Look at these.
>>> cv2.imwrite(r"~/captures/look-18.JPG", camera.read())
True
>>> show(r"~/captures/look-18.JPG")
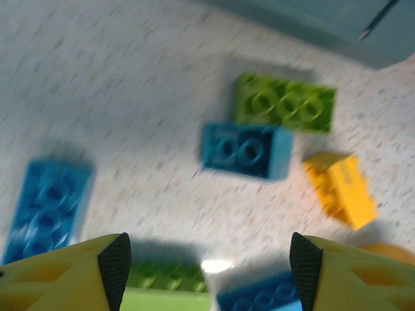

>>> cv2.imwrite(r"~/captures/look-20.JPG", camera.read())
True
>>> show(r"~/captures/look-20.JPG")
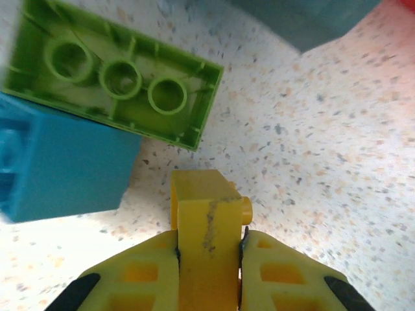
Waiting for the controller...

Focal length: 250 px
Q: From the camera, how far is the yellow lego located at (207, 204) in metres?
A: 0.077 meters
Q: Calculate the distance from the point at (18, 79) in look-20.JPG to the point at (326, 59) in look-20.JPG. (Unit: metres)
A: 0.125 meters
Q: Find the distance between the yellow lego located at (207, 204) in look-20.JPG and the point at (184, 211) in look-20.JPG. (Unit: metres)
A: 0.007 meters
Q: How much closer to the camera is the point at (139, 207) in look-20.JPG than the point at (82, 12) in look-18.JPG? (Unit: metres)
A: 0.041 meters
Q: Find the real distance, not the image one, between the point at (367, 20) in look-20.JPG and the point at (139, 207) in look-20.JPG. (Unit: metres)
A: 0.140 meters
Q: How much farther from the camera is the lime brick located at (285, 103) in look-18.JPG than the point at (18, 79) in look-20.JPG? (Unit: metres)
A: 0.082 meters
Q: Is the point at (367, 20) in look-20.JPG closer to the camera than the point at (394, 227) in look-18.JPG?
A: yes
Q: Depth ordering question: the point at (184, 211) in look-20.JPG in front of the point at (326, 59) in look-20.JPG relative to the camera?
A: yes
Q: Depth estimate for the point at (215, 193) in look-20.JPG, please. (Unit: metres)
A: 0.082 meters
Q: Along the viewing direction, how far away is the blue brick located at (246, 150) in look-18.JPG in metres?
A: 0.153 meters
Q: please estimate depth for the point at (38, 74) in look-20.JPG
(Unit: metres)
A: 0.084 meters
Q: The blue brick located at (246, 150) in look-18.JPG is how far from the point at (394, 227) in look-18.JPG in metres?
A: 0.153 meters
